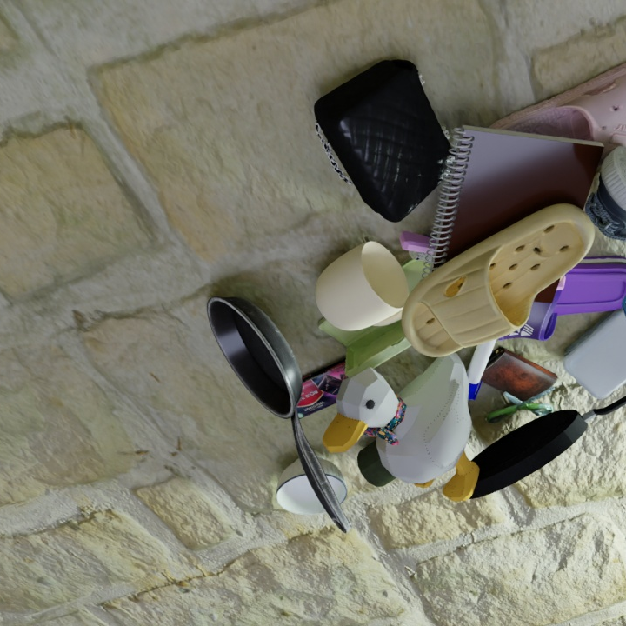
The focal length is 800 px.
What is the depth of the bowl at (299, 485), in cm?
133.6
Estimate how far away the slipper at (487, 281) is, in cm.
92.8
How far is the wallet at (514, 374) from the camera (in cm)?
124.6
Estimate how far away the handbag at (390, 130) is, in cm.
89.5
